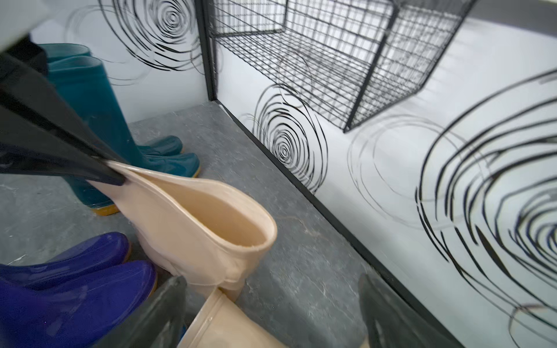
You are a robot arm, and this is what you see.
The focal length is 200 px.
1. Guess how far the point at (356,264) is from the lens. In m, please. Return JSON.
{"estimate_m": 0.403}
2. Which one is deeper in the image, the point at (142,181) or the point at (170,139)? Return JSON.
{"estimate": "point at (170,139)"}
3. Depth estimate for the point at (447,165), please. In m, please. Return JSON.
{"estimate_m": 0.280}
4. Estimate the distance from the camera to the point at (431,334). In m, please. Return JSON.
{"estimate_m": 0.059}
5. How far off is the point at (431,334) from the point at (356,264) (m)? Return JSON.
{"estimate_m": 0.389}
